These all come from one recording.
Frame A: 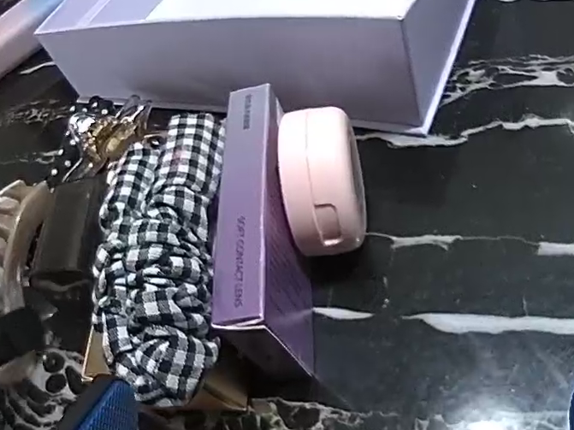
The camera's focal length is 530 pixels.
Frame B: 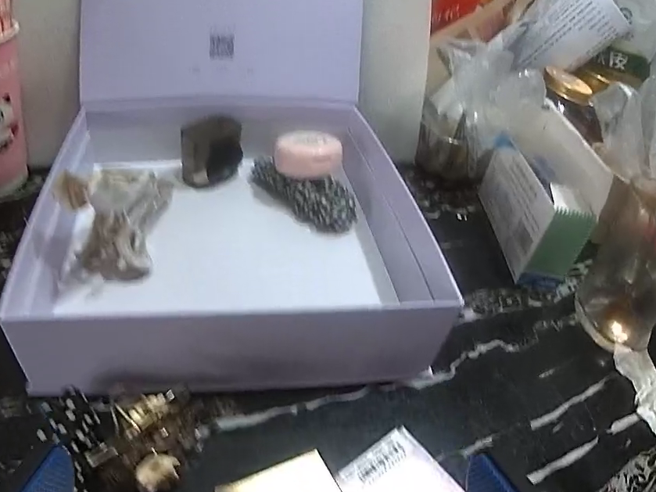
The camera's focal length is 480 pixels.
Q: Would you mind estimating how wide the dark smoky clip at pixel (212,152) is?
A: approx. 47 millimeters
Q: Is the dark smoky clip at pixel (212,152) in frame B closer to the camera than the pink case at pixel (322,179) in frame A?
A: no
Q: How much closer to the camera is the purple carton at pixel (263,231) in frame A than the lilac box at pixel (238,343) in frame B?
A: 78 millimeters
